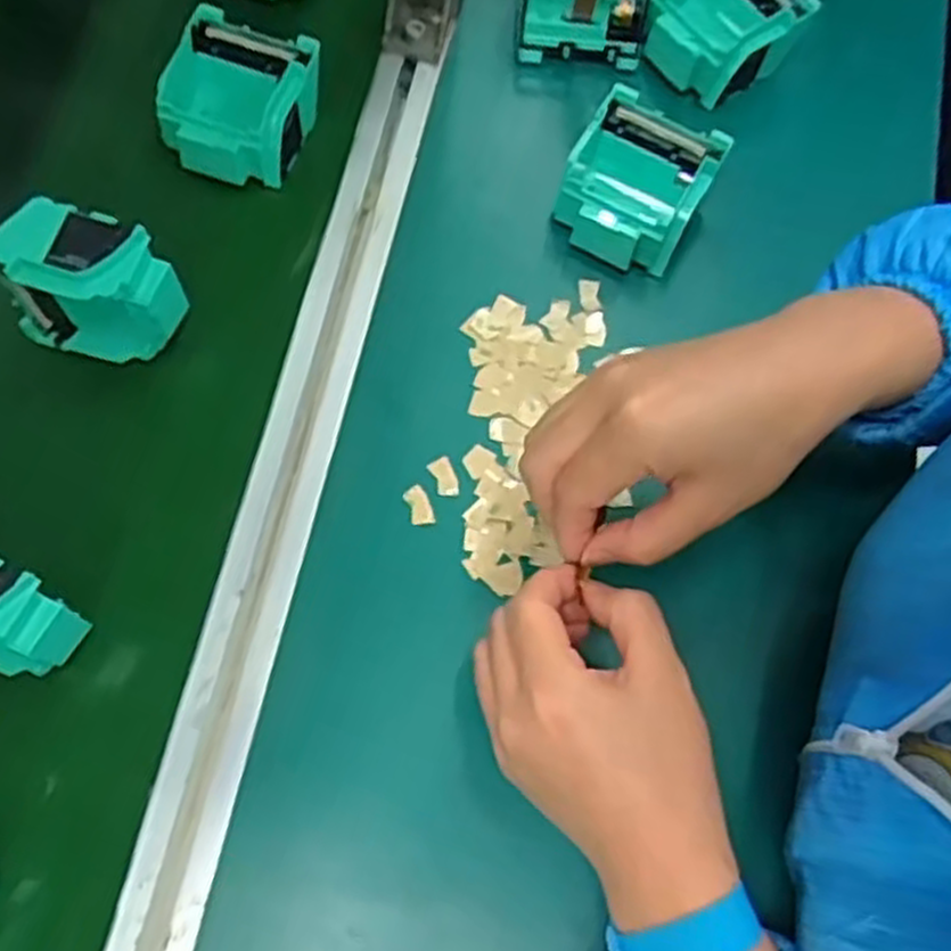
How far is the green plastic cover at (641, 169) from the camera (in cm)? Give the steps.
Endpoints: (667, 118), (596, 260)
Physical size ≈ 8.6 cm
Apparent size = √((667 − 596)² + (260 − 118)²) = 159 px
Focal length ≈ 910 px
Distance from the camera = focal length × physical size ÷ apparent size = 910 × 8.6 ÷ 159 = 49.2 cm
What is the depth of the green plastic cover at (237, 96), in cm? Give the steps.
Endpoints: (260, 32), (212, 180)
Physical size ≈ 8.5 cm
Apparent size = √((260 − 212)² + (180 − 32)²) = 156 px
Distance from the camera = focal length × physical size ÷ apparent size = 910 × 8.5 ÷ 156 = 49.6 cm
